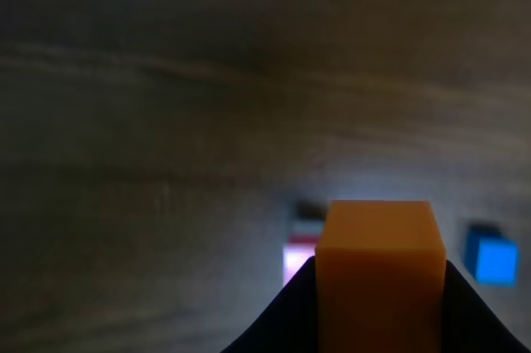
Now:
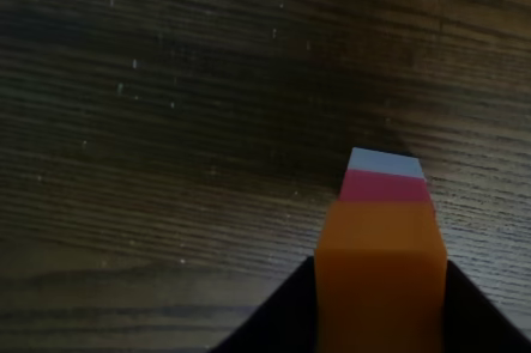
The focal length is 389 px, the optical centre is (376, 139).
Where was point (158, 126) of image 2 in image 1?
[182, 223]
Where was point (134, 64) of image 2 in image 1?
[168, 188]
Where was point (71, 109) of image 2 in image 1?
[129, 218]
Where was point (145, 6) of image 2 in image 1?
[175, 156]
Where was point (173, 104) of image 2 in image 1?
[191, 209]
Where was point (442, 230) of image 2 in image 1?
hidden
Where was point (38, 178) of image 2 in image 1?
[106, 263]
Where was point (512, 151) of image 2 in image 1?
hidden
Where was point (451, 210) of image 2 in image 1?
hidden
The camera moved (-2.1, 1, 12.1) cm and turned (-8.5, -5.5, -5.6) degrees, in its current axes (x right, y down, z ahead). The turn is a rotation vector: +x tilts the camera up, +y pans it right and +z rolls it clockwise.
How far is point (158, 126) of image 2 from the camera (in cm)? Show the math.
In image 1: (182, 223)
Lens distortion: small
With the camera's turn undone = (182, 223) rotated by (8.5, 5.5, 5.6) degrees = (225, 146)
Disparity in x = 225 - 158 = 67 px
Pixels from centre = 225 - 376 = -151 px
Depth = (focal length * move right - pixels from centre * move ahead) / disparity = (389 * (-2.1) - (-151) * 12.1) / 67 = (-816.9 - (-1827.1)) / 67 = 1010.2 / 67 = 15.1 cm
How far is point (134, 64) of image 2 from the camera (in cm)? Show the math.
In image 1: (168, 188)
Lens distortion: small
With the camera's turn undone = (168, 188) rotated by (8.5, 5.5, 5.6) degrees = (214, 111)
Disparity in x = 214 - 134 = 80 px
Pixels from centre = 214 - 376 = -162 px
Depth = (focal length * move right - pixels from centre * move ahead) / disparity = (389 * (-2.1) - (-162) * 12.1) / 80 = (-816.9 - (-1960.2)) / 80 = 1143.3 / 80 = 14.3 cm
